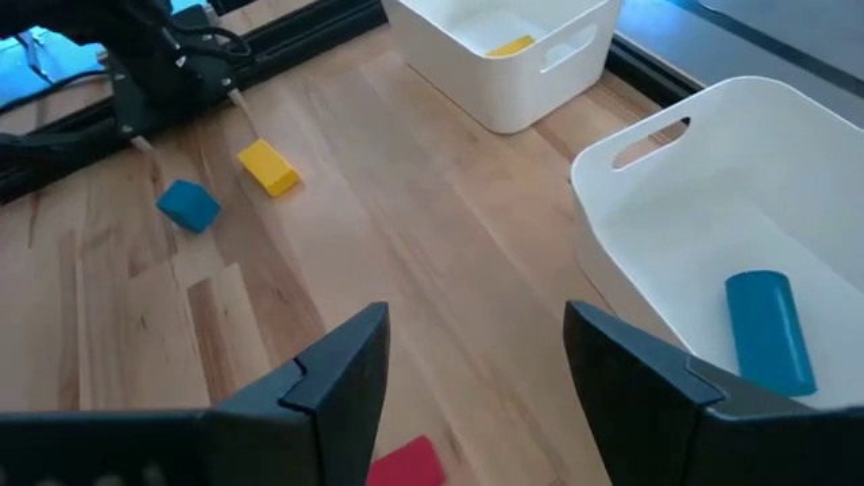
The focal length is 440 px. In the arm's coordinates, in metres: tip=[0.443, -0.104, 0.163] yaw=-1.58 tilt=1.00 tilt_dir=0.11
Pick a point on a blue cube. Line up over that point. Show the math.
Blue cube: pixel (186, 204)
Going straight down, the gripper lands at: (518, 452)
Error right in the picture ≈ -0.249 m
Error up in the picture ≈ 0.188 m
Picture right, in the arm's axes = (cos(yaw), sin(yaw)) = (cos(-1.58), sin(-1.58)) = (-0.009, -1.000)
Picture up, in the arm's axes = (-sin(yaw), cos(yaw)) = (1.000, -0.009)
Move = error right · picture right + error up · picture up = -0.249 · (-0.009, -1.000) + 0.188 · (1.000, -0.009) = (0.190, 0.247) m
Goal = tip + move = (0.443, -0.104) + (0.190, 0.247) = (0.633, 0.143) m
Length of the move = √(0.190² + 0.247²) = 0.312 m
Lined up already (within 0.02 m)? 0.312 ≥ 0.02, so no
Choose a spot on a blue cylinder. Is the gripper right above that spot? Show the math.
Blue cylinder: pixel (766, 326)
Going straight down, the gripper lands at: (518, 452)
Error right in the picture ≈ 0.140 m
Error up in the picture ≈ 0.052 m
Picture right, in the arm's axes = (cos(yaw), sin(yaw)) = (cos(-1.58), sin(-1.58)) = (-0.009, -1.000)
Picture up, in the arm's axes = (-sin(yaw), cos(yaw)) = (1.000, -0.009)
Move = error right · picture right + error up · picture up = 0.140 · (-0.009, -1.000) + 0.052 · (1.000, -0.009) = (0.051, -0.140) m
Goal = tip + move = (0.443, -0.104) + (0.051, -0.140) = (0.494, -0.244) m
Length of the move = √(0.051² + (-0.140)²) = 0.149 m
Lined up (within 0.02 m)? 0.149 ≥ 0.02, so no
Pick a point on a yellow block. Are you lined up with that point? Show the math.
Yellow block: pixel (265, 162)
Going straight down, the gripper lands at: (518, 452)
Error right in the picture ≈ -0.198 m
Error up in the picture ≈ 0.238 m
Picture right, in the arm's axes = (cos(yaw), sin(yaw)) = (cos(-1.58), sin(-1.58)) = (-0.009, -1.000)
Picture up, in the arm's axes = (-sin(yaw), cos(yaw)) = (1.000, -0.009)
Move = error right · picture right + error up · picture up = -0.198 · (-0.009, -1.000) + 0.238 · (1.000, -0.009) = (0.240, 0.196) m
Goal = tip + move = (0.443, -0.104) + (0.240, 0.196) = (0.683, 0.092) m
Length of the move = √(0.240² + 0.196²) = 0.310 m
Lined up (within 0.02 m)? 0.310 ≥ 0.02, so no
